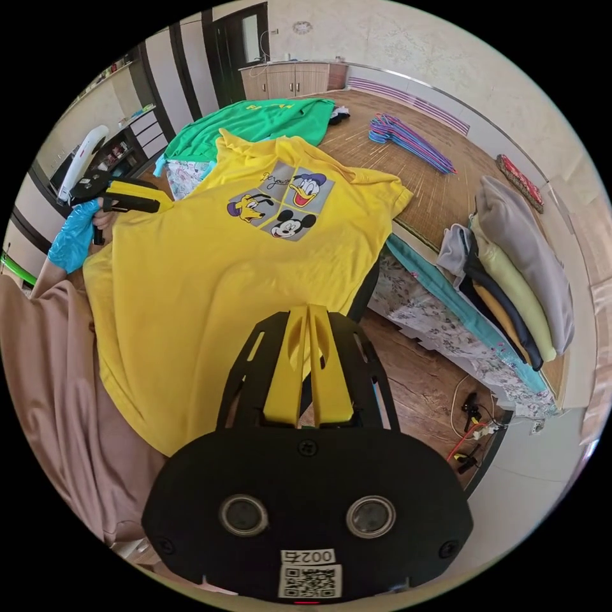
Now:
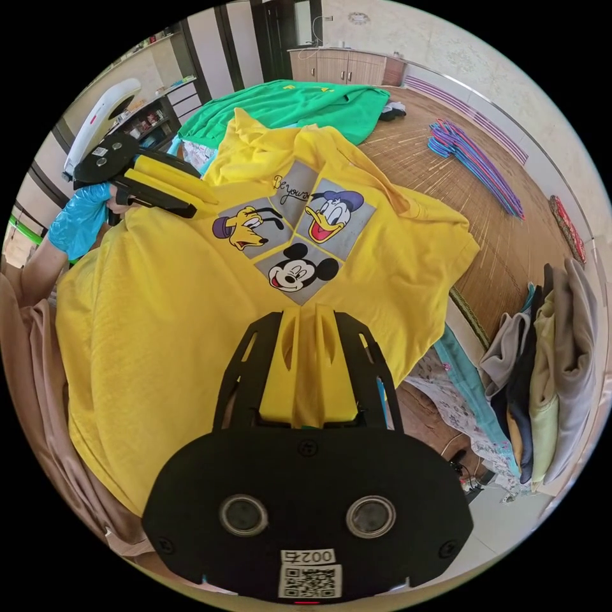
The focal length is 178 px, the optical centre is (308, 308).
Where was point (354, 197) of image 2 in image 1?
[320, 177]
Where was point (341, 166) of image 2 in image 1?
[308, 160]
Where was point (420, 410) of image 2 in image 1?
[419, 361]
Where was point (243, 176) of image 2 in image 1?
[241, 175]
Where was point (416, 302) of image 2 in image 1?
[371, 221]
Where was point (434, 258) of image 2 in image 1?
[378, 203]
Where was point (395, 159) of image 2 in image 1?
[344, 152]
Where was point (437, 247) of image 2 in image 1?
[379, 196]
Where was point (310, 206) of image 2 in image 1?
[293, 183]
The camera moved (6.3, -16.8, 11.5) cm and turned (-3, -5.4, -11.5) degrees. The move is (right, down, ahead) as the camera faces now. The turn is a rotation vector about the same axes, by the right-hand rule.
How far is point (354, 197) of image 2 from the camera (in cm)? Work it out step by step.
Match in image 1: (320, 177)
Lens distortion: too large to triangulate
Estimated depth ≈ 26.6 cm
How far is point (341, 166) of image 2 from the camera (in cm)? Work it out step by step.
Match in image 1: (308, 160)
Lens distortion: too large to triangulate
Estimated depth ≈ 26.8 cm
